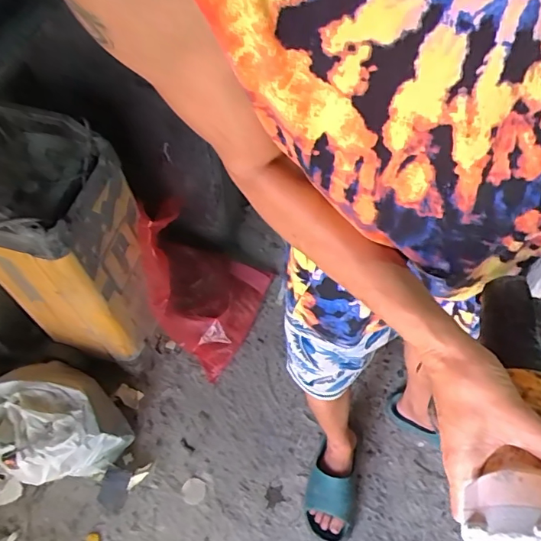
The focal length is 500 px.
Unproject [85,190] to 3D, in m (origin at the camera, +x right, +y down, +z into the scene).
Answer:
(-0.373, -0.161, 1.001)

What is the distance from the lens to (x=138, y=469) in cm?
114.7

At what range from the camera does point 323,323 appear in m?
0.629

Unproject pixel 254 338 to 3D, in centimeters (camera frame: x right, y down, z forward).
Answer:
(-4.5, 18.9, 137.2)

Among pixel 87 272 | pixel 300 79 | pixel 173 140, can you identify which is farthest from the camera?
pixel 173 140

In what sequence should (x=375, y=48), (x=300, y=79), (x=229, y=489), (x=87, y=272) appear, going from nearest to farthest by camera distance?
(x=375, y=48) < (x=300, y=79) < (x=87, y=272) < (x=229, y=489)

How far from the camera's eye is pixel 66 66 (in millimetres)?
954

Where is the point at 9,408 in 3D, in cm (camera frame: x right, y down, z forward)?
(-53.2, 28.1, 101.3)

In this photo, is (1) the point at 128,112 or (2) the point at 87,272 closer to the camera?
(2) the point at 87,272

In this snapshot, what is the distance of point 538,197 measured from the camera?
357mm

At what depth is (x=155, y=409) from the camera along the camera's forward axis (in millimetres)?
1260

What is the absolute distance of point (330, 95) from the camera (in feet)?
0.890

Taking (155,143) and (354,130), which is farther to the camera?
(155,143)

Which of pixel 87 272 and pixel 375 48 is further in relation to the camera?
pixel 87 272

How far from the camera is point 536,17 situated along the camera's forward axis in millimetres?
232

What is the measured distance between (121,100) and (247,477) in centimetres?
92.1

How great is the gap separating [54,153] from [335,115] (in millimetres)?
895

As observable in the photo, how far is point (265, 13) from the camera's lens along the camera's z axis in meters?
0.234

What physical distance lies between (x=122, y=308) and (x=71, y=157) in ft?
1.143

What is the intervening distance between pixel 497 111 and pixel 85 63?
0.952 m

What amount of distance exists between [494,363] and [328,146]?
18.6cm

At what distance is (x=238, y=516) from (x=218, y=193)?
0.813 metres

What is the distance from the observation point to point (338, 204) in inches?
13.96
